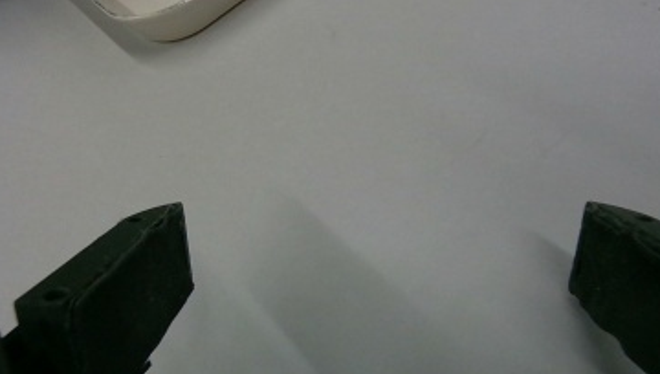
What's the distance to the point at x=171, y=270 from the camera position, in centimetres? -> Approx. 7.9 cm
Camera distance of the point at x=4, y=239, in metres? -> Approx. 0.144 m
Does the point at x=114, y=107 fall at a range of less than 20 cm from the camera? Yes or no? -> Yes
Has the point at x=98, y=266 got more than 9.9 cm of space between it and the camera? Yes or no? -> No
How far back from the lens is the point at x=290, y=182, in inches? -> Approx. 5.1 in
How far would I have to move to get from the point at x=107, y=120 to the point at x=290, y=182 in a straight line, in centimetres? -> Approx. 9.2 cm
